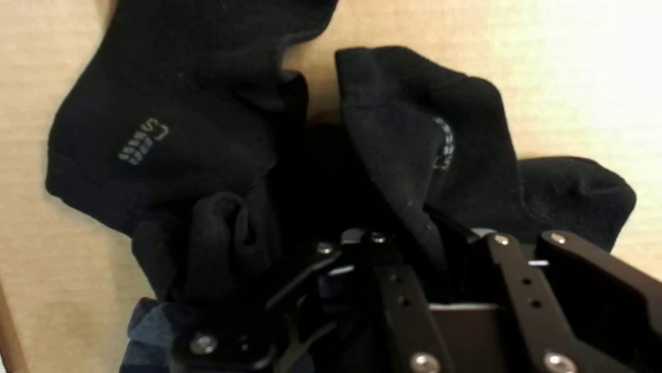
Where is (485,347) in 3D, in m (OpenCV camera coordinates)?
(0.033, 0.035, 0.083)

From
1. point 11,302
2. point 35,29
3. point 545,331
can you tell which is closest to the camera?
point 545,331

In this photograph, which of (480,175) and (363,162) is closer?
(363,162)

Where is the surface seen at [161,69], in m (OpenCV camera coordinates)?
(-0.070, -0.047, 0.153)

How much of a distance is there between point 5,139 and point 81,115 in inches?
1.95

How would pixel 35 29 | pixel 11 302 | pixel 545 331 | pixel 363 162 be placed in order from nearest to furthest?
pixel 545 331 < pixel 363 162 < pixel 35 29 < pixel 11 302

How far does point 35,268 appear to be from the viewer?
19.2 centimetres

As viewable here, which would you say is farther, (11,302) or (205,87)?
(11,302)

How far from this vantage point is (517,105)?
0.166m

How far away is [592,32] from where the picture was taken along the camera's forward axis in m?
0.157

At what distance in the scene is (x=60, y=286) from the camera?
0.638 feet

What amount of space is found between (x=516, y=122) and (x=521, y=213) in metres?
0.040

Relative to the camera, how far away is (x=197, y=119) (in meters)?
0.156

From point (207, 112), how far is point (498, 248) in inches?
4.75

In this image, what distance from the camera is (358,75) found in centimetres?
15.1

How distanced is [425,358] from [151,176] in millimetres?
136

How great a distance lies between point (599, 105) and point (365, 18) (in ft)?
0.355

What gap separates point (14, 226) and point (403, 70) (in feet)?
0.650

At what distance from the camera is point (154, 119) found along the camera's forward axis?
0.154 metres

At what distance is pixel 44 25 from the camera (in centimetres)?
16.0

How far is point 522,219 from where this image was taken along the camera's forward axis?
165 mm

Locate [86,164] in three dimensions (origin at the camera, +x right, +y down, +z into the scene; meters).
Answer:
(-0.105, -0.010, 0.161)

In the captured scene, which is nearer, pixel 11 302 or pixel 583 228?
pixel 583 228
